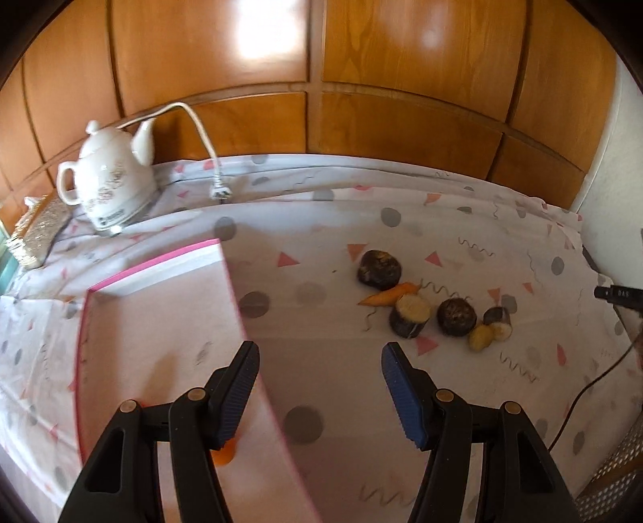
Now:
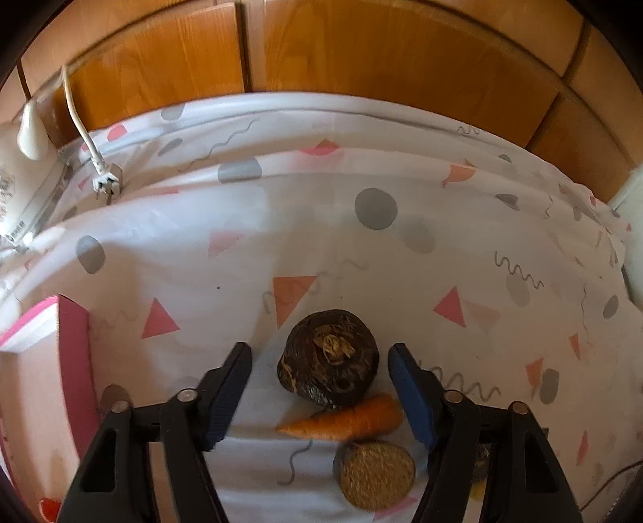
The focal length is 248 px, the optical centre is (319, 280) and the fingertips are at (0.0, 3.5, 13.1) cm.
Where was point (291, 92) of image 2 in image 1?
[335, 155]
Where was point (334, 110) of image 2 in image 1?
[361, 167]
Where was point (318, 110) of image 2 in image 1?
[352, 167]
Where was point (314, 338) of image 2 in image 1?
[375, 255]
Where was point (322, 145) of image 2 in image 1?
[358, 187]
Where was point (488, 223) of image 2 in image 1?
[453, 223]
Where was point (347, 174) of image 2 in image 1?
[376, 200]
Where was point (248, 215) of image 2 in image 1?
[329, 216]
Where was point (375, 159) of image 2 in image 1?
[389, 193]
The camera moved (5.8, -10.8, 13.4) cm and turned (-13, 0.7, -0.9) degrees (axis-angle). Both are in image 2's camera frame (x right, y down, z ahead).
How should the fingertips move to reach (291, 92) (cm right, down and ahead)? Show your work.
Same point in image 1: (335, 155)
Lens distortion: too large to triangulate
Depth ~ 20.3 cm
Right of the camera ~ -2.9 cm
Down from the camera ~ -19.7 cm
From the fingertips = (right, down, depth) - fingertips = (-2.9, -19.7, 20.3) - (0.0, 3.5, 13.1) = (-2.9, -23.2, 7.2) cm
Between the fingers? no
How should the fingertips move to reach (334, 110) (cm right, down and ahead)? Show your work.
Same point in image 1: (361, 167)
Lens distortion: too large to triangulate
Depth ~ 20.6 cm
Right of the camera ~ 1.5 cm
Down from the camera ~ -17.1 cm
From the fingertips = (right, down, depth) - fingertips = (1.5, -17.1, 20.6) - (0.0, 3.5, 13.1) = (1.5, -20.6, 7.5) cm
Between the fingers? no
